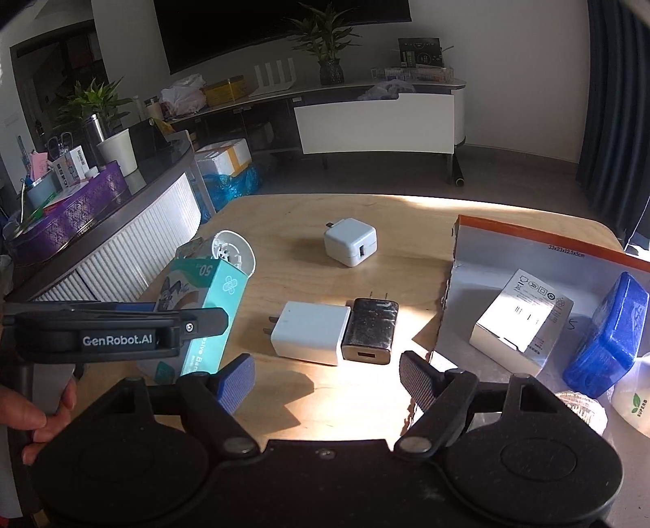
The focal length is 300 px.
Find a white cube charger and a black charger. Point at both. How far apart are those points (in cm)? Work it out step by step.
White cube charger: pixel (352, 247), depth ≈ 26.8 cm
Black charger: pixel (370, 329), depth ≈ 20.2 cm
Offset in the image plane ≈ 6.4 cm
Depth offset = 26.8 − 20.2 = 6.6 cm
Straight-line distance = √(offset in the image plane² + depth offset²) = √(6.4² + 6.6²) = 9.2 cm
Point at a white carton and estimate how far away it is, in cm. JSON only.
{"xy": [524, 321], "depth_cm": 17.1}
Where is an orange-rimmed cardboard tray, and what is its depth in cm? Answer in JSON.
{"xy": [528, 240], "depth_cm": 21.1}
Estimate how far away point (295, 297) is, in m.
0.264
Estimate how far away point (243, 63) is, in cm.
121.9
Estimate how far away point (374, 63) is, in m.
1.100
